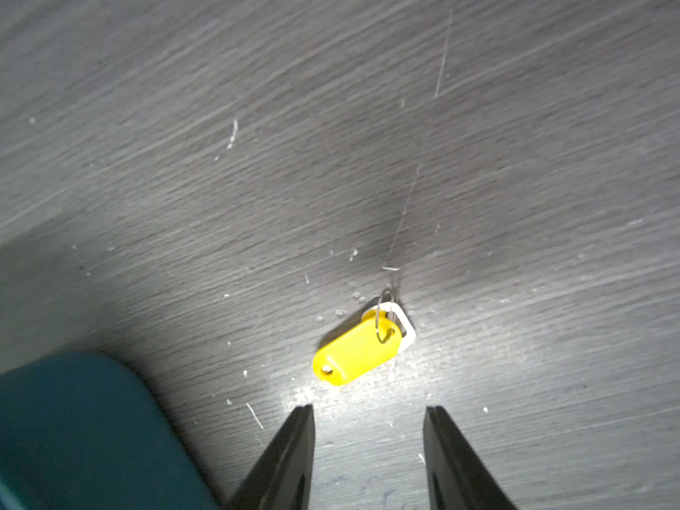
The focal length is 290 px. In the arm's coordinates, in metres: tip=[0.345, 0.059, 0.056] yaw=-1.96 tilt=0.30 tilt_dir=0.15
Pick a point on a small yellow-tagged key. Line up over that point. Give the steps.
Small yellow-tagged key: pixel (364, 347)
Where the gripper would land: (393, 355)
Offset right in the image ≈ -0.013 m
Offset up in the image ≈ 0.003 m
Image right, in the arm's axes = (cos(yaw), sin(yaw)) = (cos(-1.96), sin(-1.96)) = (-0.379, -0.925)
Image up, in the arm's axes = (-sin(yaw), cos(yaw)) = (0.925, -0.379)
Move = offset right × image right + offset up × image up = -0.013 × (-0.379, -0.925) + 0.003 × (0.925, -0.379) = (0.008, 0.011) m
Goal = tip + move = (0.345, 0.059) + (0.008, 0.011) = (0.353, 0.070) m
Length of the move = √(0.008² + 0.011²) = 0.014 m
Lined up already (within 0.02 m)? 0.014 < 0.02, so yes
